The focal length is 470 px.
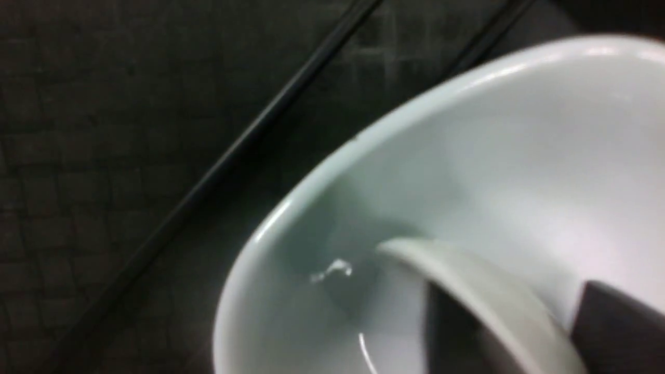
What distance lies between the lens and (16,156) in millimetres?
114

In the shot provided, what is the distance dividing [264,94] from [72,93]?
0.04 m

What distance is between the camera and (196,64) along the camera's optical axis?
0.371 feet

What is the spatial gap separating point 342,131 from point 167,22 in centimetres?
4.8

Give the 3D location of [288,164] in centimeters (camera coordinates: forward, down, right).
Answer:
(12.0, -0.8, -1.4)

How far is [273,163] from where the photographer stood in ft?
0.39

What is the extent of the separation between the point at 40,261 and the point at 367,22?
0.10 m

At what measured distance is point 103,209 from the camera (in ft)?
0.39

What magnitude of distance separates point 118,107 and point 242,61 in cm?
3.2

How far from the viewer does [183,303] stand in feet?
0.41

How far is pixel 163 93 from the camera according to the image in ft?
0.37

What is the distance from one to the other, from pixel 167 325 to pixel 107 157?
0.05 m

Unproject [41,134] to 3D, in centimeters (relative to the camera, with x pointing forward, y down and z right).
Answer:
(11.3, -1.5, -7.2)

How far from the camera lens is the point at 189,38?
0.11 meters

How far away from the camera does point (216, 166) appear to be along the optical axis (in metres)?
0.12

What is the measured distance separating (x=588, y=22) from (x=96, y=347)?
0.501ft

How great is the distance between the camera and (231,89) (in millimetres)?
115

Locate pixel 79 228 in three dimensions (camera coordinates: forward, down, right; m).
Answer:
(0.118, 0.008, -0.066)
